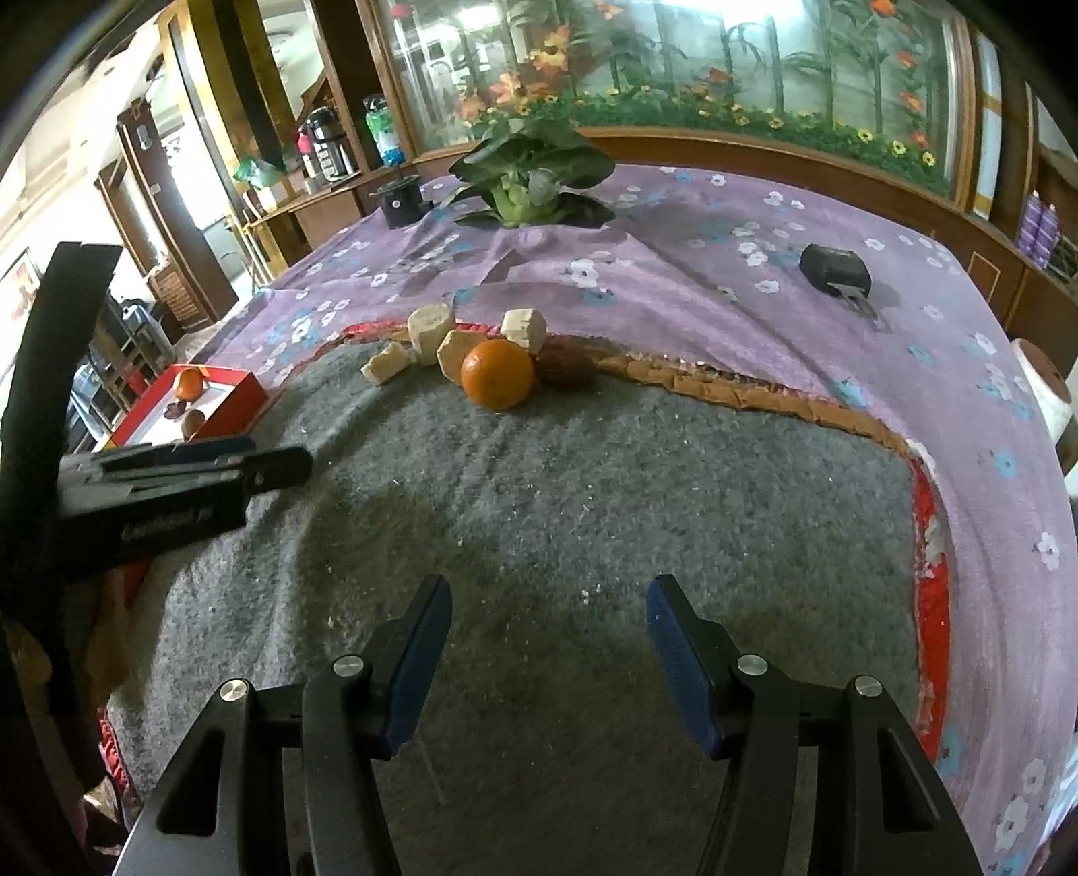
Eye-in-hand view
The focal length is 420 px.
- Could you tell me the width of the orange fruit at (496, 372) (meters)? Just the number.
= 0.034
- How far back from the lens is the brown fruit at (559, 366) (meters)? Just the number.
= 0.193
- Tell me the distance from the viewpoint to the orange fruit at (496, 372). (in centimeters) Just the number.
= 18.0
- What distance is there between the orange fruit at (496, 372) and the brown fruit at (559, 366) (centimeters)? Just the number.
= 3.2
